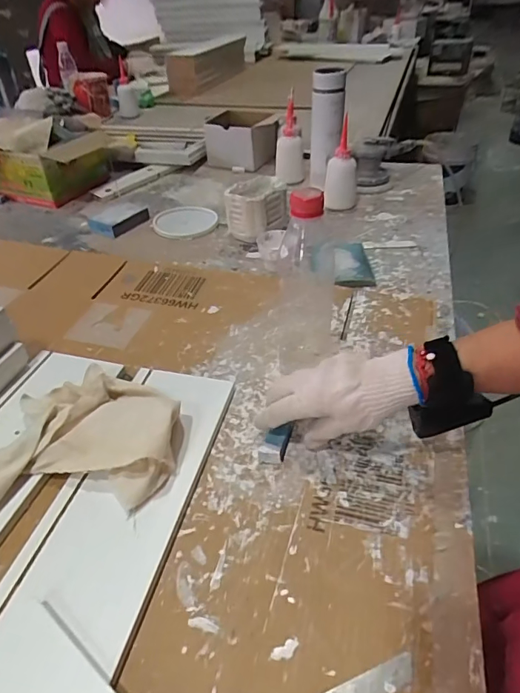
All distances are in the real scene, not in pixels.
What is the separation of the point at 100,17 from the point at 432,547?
9.014ft

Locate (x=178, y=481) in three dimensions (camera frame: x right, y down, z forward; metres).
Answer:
(-0.078, 0.130, 0.435)

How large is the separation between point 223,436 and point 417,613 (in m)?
0.24

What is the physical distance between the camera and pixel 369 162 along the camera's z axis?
0.95 meters

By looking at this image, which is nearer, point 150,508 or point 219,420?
point 150,508

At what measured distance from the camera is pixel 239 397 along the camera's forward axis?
52.9 cm

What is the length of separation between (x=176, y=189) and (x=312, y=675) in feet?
3.06

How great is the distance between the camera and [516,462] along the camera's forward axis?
1291 mm

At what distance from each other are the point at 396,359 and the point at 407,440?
0.360ft

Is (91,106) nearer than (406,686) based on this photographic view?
No

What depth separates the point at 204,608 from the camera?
1.168 feet

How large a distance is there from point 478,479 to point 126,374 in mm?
1131

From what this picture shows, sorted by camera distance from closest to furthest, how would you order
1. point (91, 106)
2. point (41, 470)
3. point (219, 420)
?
point (41, 470) → point (219, 420) → point (91, 106)

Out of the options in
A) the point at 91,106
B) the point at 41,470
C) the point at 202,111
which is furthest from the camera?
the point at 202,111

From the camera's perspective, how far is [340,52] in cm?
201.2

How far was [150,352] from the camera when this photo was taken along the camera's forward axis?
1.939 ft

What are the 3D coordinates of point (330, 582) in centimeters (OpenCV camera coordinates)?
(5.7, 19.1, 36.8)

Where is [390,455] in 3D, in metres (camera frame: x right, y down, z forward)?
(0.132, 0.110, 0.457)

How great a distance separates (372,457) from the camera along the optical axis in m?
0.46

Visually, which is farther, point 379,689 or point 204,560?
point 204,560

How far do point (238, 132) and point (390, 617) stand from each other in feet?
3.12

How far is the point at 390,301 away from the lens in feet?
2.14

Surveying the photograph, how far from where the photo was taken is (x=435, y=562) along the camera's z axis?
14.92 inches
